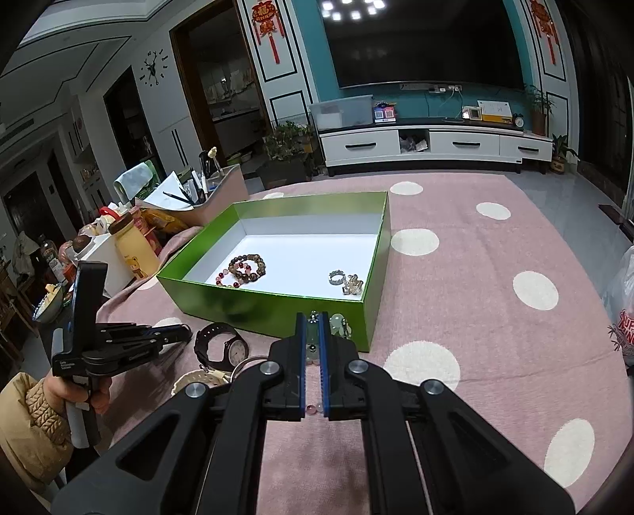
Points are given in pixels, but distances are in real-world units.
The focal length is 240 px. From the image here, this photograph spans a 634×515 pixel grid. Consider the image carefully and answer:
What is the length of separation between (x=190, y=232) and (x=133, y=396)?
38.9cm

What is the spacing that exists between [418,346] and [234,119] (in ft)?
12.03

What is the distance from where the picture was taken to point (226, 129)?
283.9cm

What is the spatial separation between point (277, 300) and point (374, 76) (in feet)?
6.68

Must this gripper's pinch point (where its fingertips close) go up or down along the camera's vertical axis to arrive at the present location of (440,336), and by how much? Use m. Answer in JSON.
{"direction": "down", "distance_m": 0.041}

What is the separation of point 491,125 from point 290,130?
163.3 centimetres

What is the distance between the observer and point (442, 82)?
1375 mm

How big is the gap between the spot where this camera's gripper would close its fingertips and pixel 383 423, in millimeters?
82

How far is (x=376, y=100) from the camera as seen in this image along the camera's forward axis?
167.9 cm

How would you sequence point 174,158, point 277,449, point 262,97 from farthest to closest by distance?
point 174,158
point 262,97
point 277,449

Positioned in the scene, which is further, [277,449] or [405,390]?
[277,449]

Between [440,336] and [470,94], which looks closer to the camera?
[440,336]

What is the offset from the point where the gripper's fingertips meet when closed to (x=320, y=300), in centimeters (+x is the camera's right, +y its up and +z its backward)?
(0.4, 0.4, -5.6)

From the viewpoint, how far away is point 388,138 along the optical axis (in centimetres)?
158.5

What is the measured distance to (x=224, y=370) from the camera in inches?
8.36

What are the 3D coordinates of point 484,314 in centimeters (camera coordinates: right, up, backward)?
(18.0, -6.1, -20.7)

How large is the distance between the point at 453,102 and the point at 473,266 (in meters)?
2.00

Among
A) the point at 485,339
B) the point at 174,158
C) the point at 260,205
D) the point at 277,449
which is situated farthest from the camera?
the point at 174,158

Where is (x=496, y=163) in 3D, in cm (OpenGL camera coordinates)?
(144.4, 74.6, -142.4)

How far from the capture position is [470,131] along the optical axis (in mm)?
1346

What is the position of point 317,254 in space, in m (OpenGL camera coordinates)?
(0.005, 0.003, -0.359)

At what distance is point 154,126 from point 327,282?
3.26m

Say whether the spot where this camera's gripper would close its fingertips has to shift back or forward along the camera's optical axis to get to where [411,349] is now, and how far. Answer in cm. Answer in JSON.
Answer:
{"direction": "forward", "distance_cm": 7.7}

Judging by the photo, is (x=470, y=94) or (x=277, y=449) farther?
(x=470, y=94)

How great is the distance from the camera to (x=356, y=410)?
2.40 inches

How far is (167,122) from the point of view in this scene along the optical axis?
219.1 cm

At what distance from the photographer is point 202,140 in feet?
7.57
